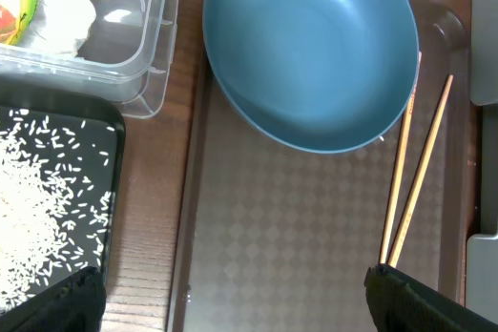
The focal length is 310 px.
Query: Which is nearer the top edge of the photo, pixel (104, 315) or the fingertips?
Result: the fingertips
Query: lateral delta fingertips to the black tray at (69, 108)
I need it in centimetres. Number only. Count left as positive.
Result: 13.2
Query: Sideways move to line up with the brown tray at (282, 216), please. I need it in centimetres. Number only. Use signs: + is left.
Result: -4.7
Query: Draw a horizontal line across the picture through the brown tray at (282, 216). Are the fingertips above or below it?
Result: below
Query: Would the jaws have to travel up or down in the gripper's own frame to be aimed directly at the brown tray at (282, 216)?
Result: down
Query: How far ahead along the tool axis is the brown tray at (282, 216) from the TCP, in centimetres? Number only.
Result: 17.6
